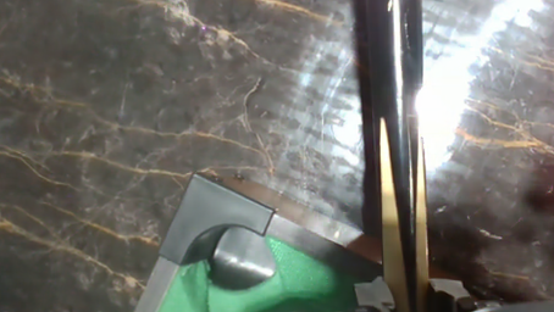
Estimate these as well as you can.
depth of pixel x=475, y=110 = 28.5 centimetres
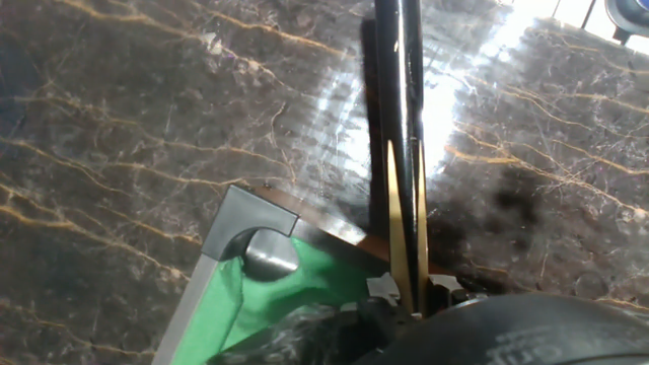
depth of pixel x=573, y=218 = 28.6 centimetres
